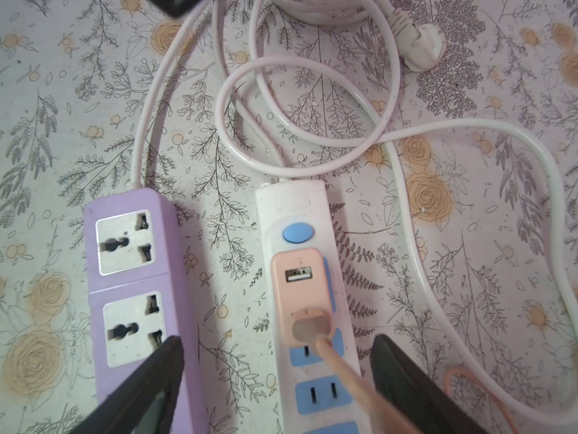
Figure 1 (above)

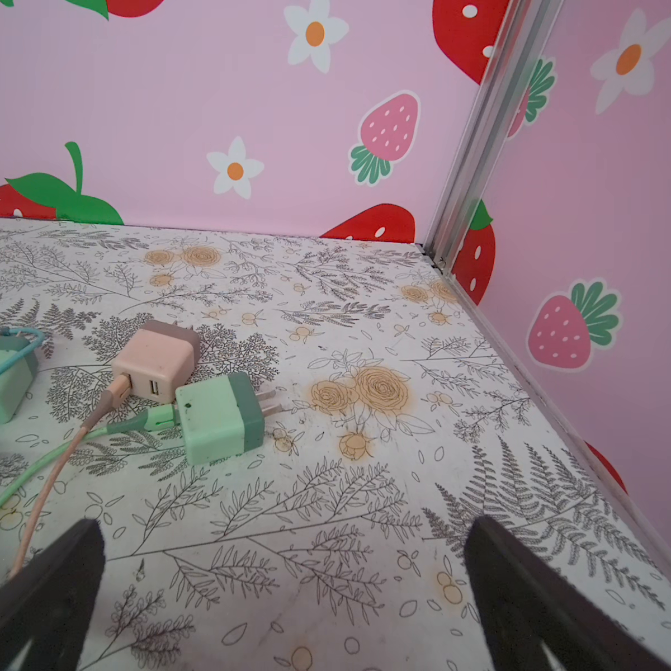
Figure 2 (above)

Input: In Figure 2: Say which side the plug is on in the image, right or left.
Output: left
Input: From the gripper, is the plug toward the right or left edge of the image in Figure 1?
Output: right
